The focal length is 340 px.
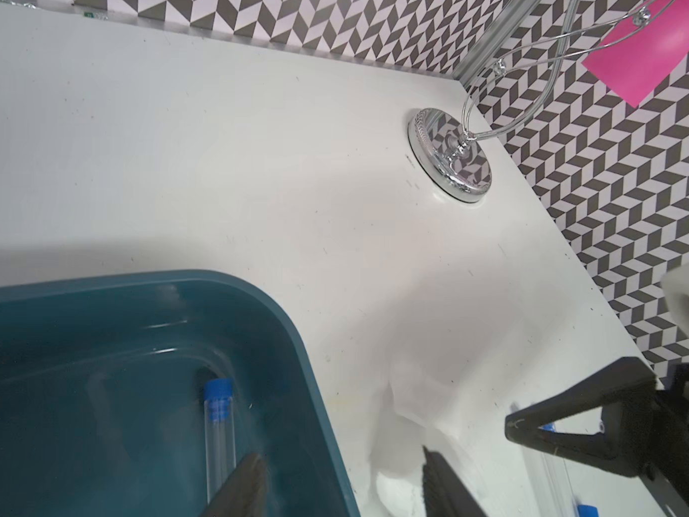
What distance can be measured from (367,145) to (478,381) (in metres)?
0.27

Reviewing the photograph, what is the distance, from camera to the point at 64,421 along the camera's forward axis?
0.16 metres

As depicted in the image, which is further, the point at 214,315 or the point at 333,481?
the point at 214,315

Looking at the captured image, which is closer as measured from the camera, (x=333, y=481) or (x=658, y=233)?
(x=333, y=481)

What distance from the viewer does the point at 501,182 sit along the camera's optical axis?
580 millimetres

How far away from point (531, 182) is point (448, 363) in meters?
0.53

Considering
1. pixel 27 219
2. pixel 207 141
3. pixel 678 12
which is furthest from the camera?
pixel 678 12

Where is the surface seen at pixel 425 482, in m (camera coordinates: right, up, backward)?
(0.021, -0.055, -0.088)

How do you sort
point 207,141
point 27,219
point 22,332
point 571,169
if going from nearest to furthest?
point 22,332 < point 27,219 < point 207,141 < point 571,169

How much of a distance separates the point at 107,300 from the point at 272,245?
0.14m

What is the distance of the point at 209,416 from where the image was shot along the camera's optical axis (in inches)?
7.42

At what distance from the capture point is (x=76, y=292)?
13.3 cm

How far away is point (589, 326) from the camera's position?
509 mm

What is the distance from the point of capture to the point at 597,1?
22.84 inches

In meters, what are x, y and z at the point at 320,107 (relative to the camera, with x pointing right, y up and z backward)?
(-0.028, 0.167, -0.403)

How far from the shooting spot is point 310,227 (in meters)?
0.30

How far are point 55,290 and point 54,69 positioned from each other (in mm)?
218

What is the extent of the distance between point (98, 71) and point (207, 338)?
231 millimetres

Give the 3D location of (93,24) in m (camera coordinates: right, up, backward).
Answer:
(-0.221, 0.192, -0.288)

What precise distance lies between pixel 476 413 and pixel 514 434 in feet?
0.34

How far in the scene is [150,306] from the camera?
0.559 ft

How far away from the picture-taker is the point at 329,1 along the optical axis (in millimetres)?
424

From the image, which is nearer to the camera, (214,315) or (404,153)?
(214,315)
